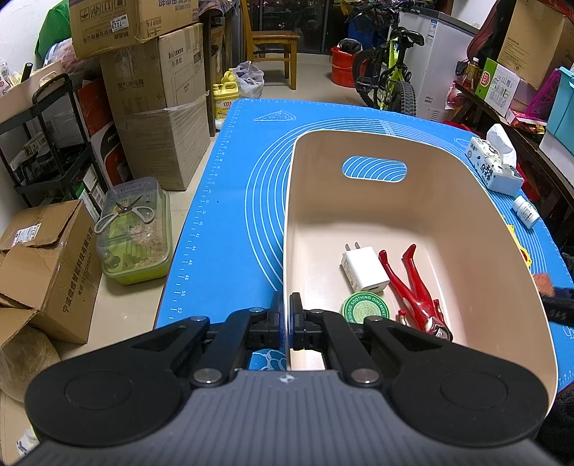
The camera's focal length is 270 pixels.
the white charger seen at (363, 266) distance from viewpoint	26.8 cm
closest to lens, the green tin seen at (363, 309) or the bicycle seen at (389, 77)	The green tin
the surface at (250, 76) compared to the beige bin seen at (484, 229), nearer	The beige bin seen at (484, 229)
distant one of the surface at (331, 186), the surface at (250, 189)	The surface at (250, 189)
